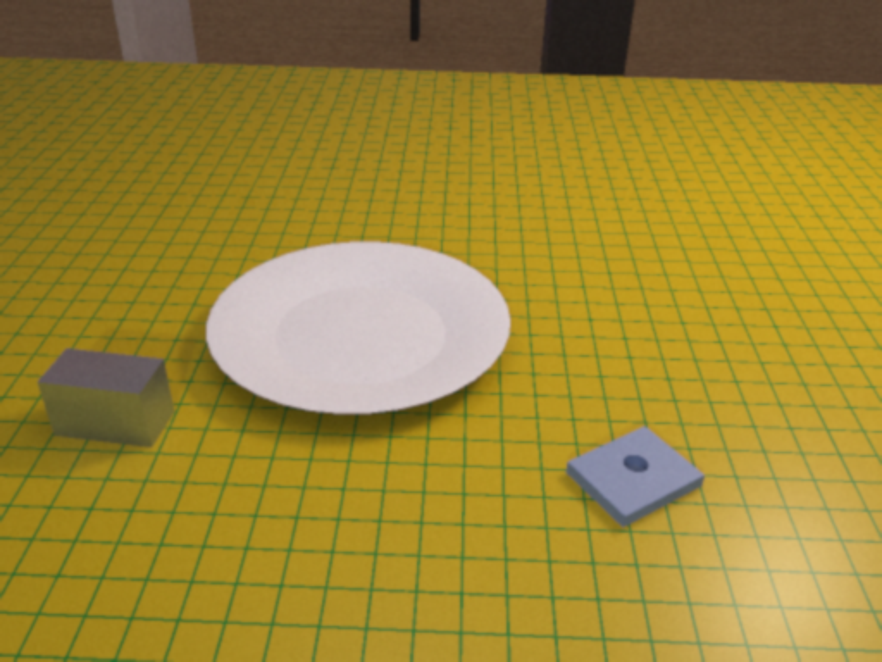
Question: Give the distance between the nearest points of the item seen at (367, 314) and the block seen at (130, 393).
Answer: 1.4 in

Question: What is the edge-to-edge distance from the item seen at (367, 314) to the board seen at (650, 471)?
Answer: 3.4 in

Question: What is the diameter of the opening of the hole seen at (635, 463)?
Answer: 0.6 in

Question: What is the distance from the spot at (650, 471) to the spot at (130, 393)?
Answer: 12.5 in

